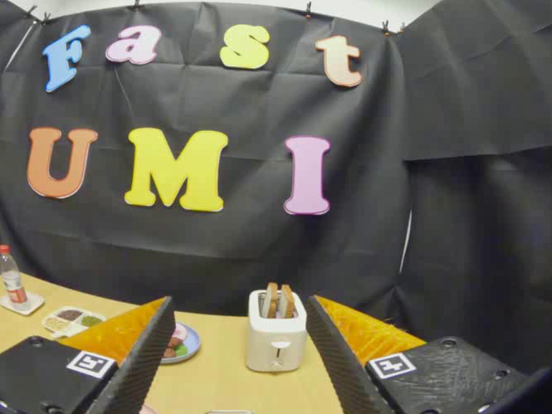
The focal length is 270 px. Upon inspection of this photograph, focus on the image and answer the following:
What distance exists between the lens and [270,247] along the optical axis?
883mm

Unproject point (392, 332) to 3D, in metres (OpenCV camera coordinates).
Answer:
(0.054, 0.066, 0.100)

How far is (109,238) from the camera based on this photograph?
0.778m

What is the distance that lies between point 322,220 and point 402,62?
843mm

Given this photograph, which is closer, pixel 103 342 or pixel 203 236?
pixel 103 342

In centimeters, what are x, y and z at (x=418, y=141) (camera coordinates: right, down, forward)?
(53.3, -25.8, 85.5)

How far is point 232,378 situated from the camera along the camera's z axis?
454 millimetres

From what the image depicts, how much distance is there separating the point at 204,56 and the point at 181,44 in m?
0.119

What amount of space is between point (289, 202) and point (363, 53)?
2.569ft

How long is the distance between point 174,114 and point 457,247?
104.0 cm

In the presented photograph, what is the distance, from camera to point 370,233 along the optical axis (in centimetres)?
91.7

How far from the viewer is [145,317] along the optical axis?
0.112 m

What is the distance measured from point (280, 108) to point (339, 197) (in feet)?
1.355

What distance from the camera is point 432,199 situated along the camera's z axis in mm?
801

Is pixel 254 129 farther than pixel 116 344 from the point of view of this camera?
Yes

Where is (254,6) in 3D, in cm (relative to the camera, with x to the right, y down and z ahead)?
(-5.9, -96.0, 80.9)

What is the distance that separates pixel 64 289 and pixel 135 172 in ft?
1.818

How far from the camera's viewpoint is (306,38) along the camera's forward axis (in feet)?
2.886

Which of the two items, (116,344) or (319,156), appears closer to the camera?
(116,344)

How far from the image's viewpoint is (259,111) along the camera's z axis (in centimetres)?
86.8

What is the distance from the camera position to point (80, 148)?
2.424 feet
